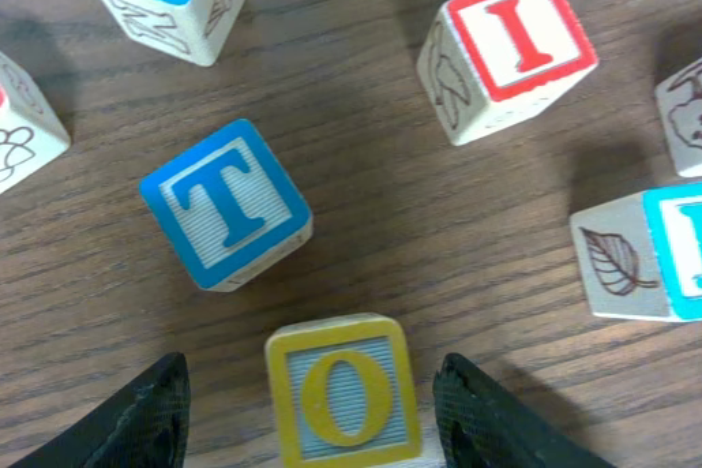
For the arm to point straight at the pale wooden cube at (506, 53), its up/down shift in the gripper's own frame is 0.062 metres up.
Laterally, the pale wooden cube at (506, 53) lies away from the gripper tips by 0.047 metres right.
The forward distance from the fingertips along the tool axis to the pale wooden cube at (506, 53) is 0.039 metres.
